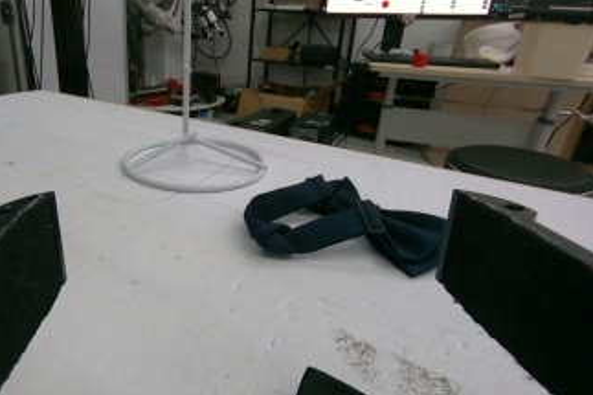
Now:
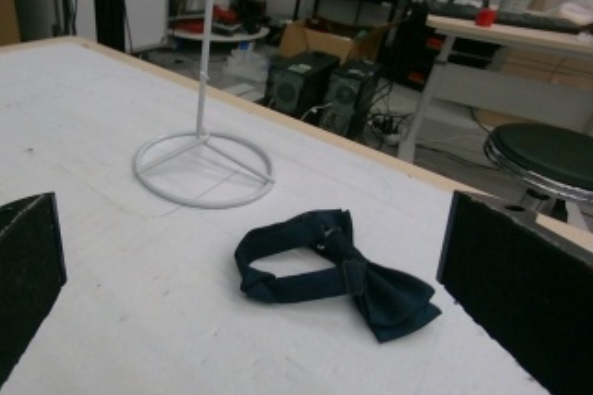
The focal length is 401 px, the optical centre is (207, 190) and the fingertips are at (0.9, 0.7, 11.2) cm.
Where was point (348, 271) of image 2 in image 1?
[365, 210]
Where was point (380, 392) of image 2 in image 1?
[428, 315]
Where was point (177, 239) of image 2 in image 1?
[179, 217]
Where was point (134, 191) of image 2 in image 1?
[126, 185]
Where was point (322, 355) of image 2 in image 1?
[356, 293]
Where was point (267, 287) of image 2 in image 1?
[284, 237]
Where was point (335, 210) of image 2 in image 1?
[333, 180]
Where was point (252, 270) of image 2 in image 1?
[265, 224]
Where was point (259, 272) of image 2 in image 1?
[273, 225]
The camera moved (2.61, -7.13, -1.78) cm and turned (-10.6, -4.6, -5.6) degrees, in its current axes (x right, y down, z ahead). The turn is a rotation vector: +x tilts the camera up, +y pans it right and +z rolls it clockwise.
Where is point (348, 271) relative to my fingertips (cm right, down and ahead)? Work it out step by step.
In image 1: (365, 210)
Lens distortion: small
With the camera's turn undone = (365, 210) rotated by (10.6, 4.6, 5.6) degrees = (405, 153)
Parallax in y = 153 − 271 = -118 px
Pixels from centre = 153 − 190 = -37 px
Depth = (focal length × move down − pixels from centre × move ahead) ÷ parallax = (401 × (-7.13) − (-37) × (-1.78)) ÷ (-118) = (-2859.13 − 65.86) ÷ (-118) = -2924.99 ÷ (-118) = 24.8 cm
Right of the camera = (x − centre x) × depth ÷ focal length = (348 − 207) × 24.8 ÷ 401 = 8.7 cm
Down from the camera = (y − centre y) × depth ÷ focal length = (271 − 190) × 24.8 ÷ 401 = 5.0 cm
Offset = (right, down, depth) − fingertips = (8.7, 5.0, 24.8) − (0.9, 0.7, 11.2) = (7.8, 4.3, 13.6) cm
Between the fingers? no
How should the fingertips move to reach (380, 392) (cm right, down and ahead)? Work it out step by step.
In image 1: (428, 315)
Lens distortion: small
With the camera's turn undone = (428, 315) rotated by (10.6, 4.6, 5.6) degrees = (451, 263)
Parallax in y = 263 − 392 = -129 px
Pixels from centre = 263 − 190 = 73 px
Depth = (focal length × move down − pixels from centre × move ahead) ÷ parallax = (401 × (-7.13) − 73 × (-1.78)) ÷ (-129) = (-2859.13 − (-129.94)) ÷ (-129) = -2729.19 ÷ (-129) = 21.2 cm
Right of the camera ≈ 9.3 cm
Down from the camera ≈ 10.8 cm
Offset = (right, down, depth) − fingertips = (9.3, 10.8, 21.2) − (0.9, 0.7, 11.2) = (8.4, 10.1, 10.0) cm
Between the fingers? no
